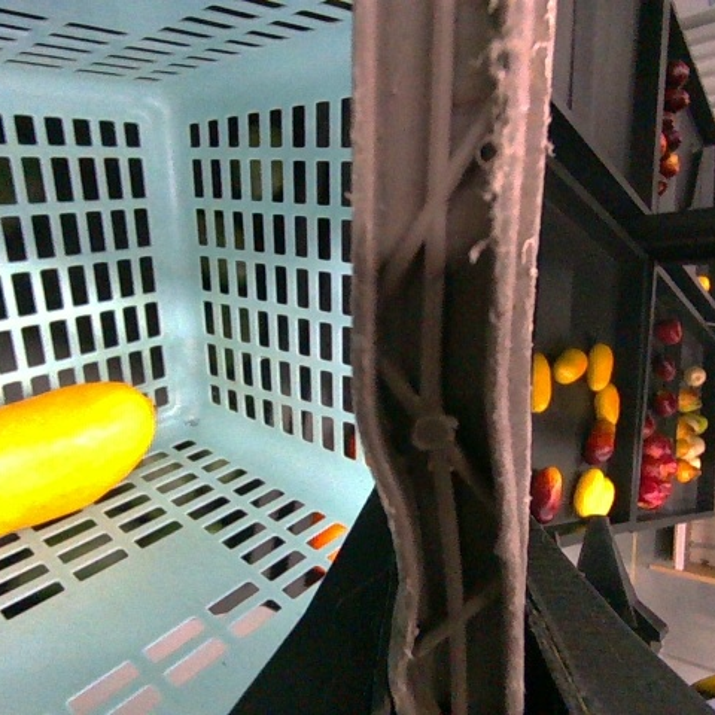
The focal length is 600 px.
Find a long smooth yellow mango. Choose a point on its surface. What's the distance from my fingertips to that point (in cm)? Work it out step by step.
Where the fingertips would meet: pixel (441, 490), depth ≈ 10.2 cm
Long smooth yellow mango: pixel (26, 464), depth ≈ 26.0 cm
Forward = object depth - fingertip depth = 26.0 - 10.2 = 15.8 cm
Right of the fingertips ≈ -16.9 cm
Down from the fingertips ≈ 2.2 cm
Straight-line distance = √(forward² + right² + down²) = √(15.8² + (-16.9)² + 2.2²) = 23.2 cm
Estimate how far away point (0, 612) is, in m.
0.245
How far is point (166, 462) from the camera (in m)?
0.348
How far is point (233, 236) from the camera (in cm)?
32.5
